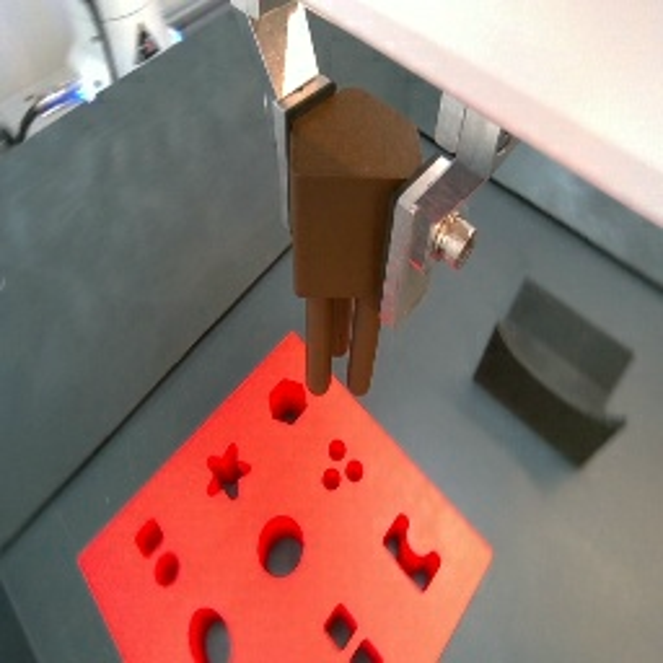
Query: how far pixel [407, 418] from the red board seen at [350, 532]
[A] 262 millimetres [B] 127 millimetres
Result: [B] 127 millimetres
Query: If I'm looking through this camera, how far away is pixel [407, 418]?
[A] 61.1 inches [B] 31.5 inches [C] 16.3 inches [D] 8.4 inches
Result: [C] 16.3 inches
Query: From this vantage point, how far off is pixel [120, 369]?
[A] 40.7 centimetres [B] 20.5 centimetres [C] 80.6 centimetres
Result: [A] 40.7 centimetres
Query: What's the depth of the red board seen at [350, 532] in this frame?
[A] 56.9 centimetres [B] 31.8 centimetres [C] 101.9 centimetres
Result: [B] 31.8 centimetres
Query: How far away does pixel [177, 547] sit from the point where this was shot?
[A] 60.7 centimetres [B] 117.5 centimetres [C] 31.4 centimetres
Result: [C] 31.4 centimetres
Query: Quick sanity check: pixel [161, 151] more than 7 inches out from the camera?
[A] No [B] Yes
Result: [B] Yes
